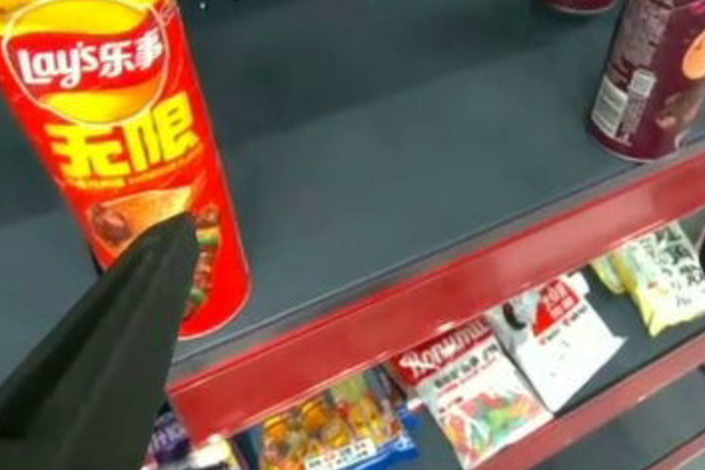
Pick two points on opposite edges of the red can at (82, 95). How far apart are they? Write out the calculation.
Physical span: about 6.5 cm
Edges: (24, 130), (184, 35)
Apparent span = sqrt((184 - 24)^2 + (130 - 35)^2) = 186 px
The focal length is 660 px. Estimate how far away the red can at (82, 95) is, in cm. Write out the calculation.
Distance from the camera = focal length * physical span / apparent span = 660 * 6.5 / 186 = 23.1 cm
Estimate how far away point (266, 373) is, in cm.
32.9
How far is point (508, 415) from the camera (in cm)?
73.9
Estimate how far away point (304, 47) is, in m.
0.492
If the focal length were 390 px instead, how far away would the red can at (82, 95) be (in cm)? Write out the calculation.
Distance from the camera = focal length * physical span / apparent span = 390 * 6.5 / 186 = 13.6 cm
